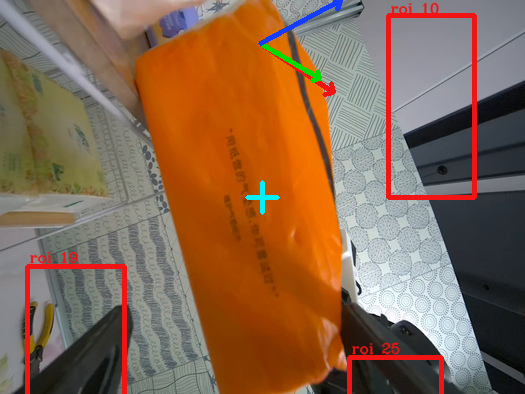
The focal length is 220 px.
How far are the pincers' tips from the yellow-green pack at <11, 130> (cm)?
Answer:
19.8 centimeters.
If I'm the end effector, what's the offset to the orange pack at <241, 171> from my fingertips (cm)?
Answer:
Right: 0.2 centimeters / up: 5.6 centimeters / forward: 1.8 centimeters.
